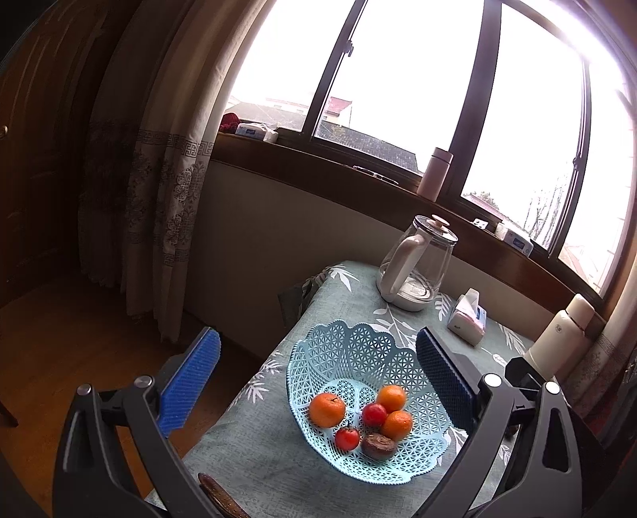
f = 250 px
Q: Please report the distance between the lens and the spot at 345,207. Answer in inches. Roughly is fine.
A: I'd say 28 inches.
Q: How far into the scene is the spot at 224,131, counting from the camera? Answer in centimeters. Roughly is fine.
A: Maybe 77 centimeters.
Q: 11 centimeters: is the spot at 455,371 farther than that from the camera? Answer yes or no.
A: No.
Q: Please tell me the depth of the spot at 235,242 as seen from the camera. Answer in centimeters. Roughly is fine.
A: Maybe 87 centimeters.
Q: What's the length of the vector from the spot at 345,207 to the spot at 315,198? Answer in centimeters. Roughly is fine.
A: It's about 10 centimeters.
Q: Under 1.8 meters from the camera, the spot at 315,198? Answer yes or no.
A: Yes.
